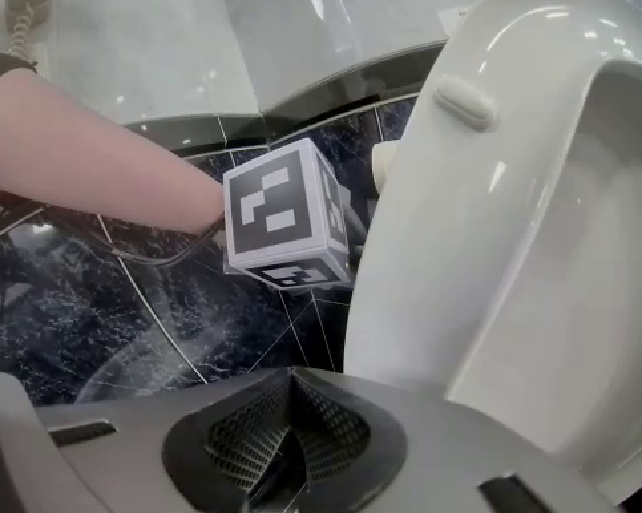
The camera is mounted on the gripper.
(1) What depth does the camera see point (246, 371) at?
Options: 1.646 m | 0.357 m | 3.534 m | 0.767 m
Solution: 0.357 m
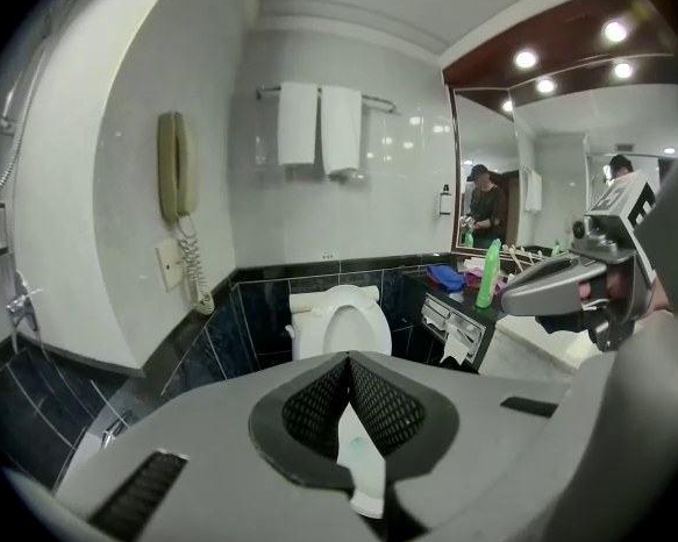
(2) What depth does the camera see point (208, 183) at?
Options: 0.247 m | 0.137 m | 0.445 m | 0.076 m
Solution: 0.445 m
